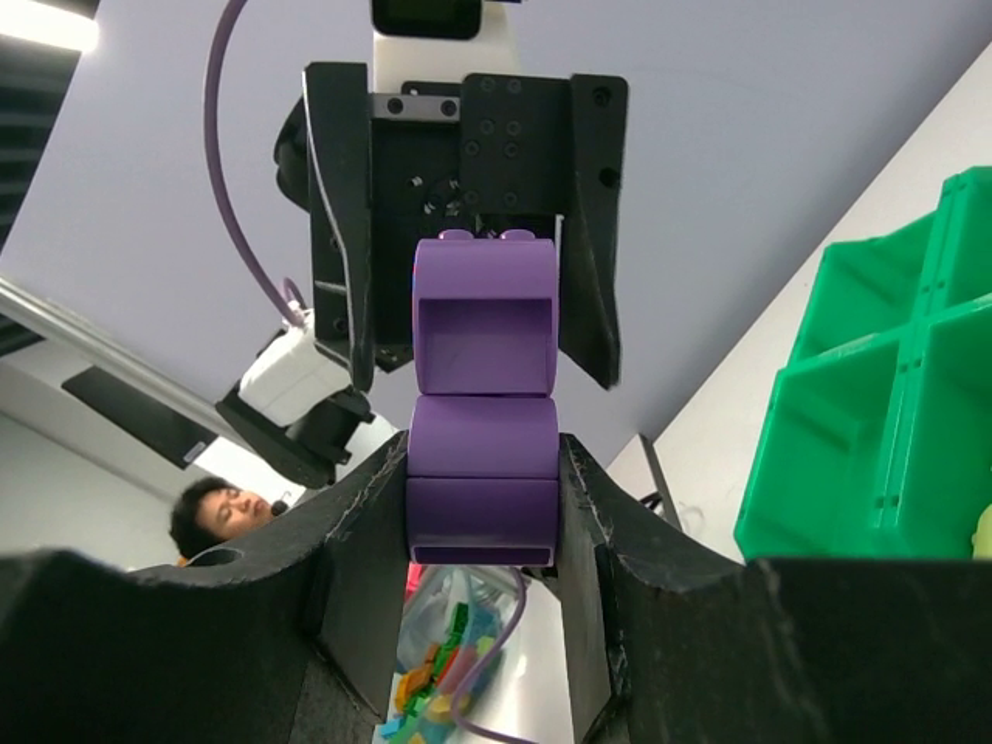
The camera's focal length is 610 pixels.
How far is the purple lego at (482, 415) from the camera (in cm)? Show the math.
Real size: about 7.2 cm
Edge pixels: (482, 239), (482, 563)
Apparent size = 563 - 239 = 324 px
Distance = focal length * real size / apparent size = 610 * 7.2 / 324 = 13.6 cm
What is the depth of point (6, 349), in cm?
301.5
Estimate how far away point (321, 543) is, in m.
0.080
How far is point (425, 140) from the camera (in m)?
0.227
